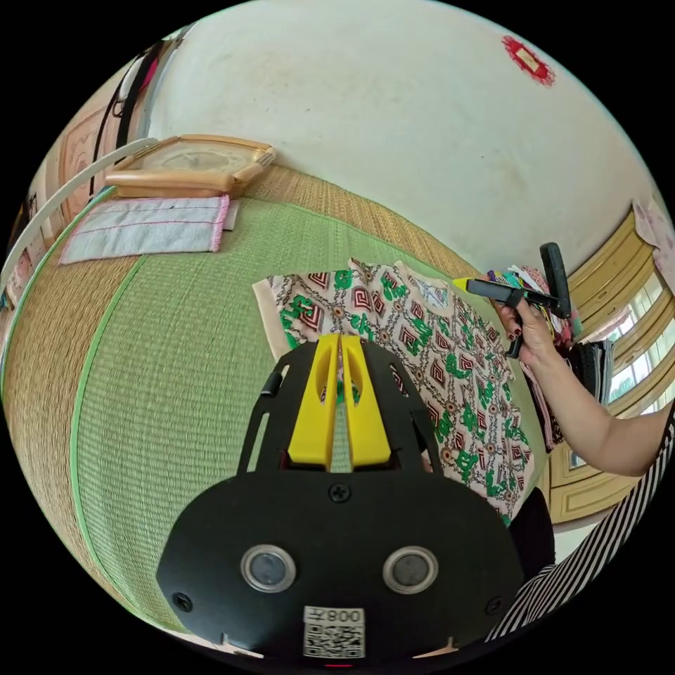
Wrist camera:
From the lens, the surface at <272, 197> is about 42 cm away.
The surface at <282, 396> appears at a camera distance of 8 cm.
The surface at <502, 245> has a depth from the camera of 84 cm.
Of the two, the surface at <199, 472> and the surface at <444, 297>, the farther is the surface at <444, 297>.
